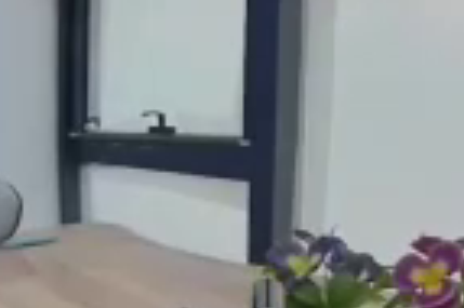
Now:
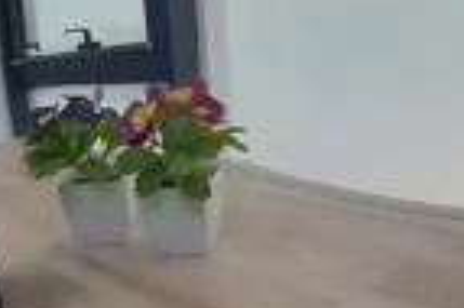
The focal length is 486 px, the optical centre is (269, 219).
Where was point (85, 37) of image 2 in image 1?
[159, 121]
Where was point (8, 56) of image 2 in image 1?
[65, 127]
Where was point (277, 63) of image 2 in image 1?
[384, 178]
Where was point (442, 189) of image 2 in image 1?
out of view
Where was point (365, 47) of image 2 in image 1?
out of view
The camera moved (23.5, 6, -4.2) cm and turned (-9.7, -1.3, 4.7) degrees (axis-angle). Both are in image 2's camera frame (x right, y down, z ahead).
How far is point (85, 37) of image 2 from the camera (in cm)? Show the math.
Same point in image 1: (159, 121)
Lens distortion: too large to triangulate
Estimated depth ≈ 139.3 cm
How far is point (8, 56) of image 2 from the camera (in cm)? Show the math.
Same point in image 1: (65, 127)
Lens distortion: too large to triangulate
Estimated depth ≈ 160.3 cm
